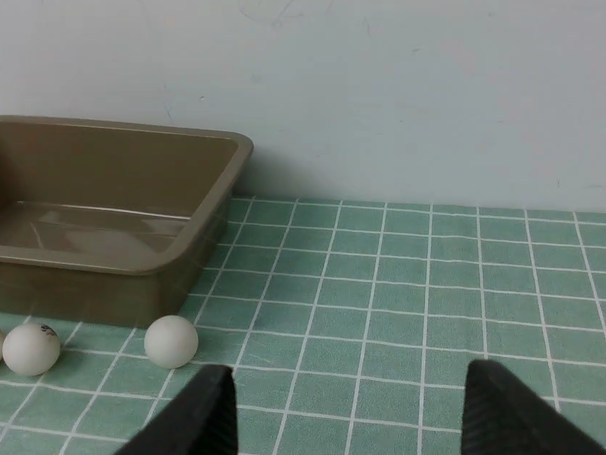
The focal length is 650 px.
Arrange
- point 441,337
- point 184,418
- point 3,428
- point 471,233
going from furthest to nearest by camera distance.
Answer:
1. point 471,233
2. point 441,337
3. point 3,428
4. point 184,418

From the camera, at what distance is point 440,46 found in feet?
1.96

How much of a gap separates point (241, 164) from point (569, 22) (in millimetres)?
313

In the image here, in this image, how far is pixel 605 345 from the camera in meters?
0.51

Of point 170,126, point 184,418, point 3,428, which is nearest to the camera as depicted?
point 184,418

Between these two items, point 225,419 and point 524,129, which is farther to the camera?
point 524,129

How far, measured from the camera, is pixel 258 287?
59.1 cm

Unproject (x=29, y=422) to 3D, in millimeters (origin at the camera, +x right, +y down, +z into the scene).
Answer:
(-196, 140, 476)

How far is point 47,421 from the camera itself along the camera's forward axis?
475 millimetres

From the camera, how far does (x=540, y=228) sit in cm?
64.6

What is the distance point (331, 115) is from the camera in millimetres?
657

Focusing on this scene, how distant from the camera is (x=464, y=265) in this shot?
60.2 centimetres

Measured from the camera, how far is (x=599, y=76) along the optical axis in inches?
23.08

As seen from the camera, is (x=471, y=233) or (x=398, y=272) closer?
(x=398, y=272)

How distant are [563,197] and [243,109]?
33.9cm

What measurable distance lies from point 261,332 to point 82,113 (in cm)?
33.5

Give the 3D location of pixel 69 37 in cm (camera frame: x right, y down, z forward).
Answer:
(-22.9, -18.7, 66.0)

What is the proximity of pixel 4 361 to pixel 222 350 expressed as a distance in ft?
0.53

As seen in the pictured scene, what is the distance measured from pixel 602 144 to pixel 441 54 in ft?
0.59

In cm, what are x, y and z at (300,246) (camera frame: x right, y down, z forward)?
(-0.3, 1.9, 64.1)

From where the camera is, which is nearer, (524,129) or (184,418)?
(184,418)

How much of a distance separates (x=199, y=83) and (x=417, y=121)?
0.22 metres

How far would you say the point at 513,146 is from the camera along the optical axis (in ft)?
2.10
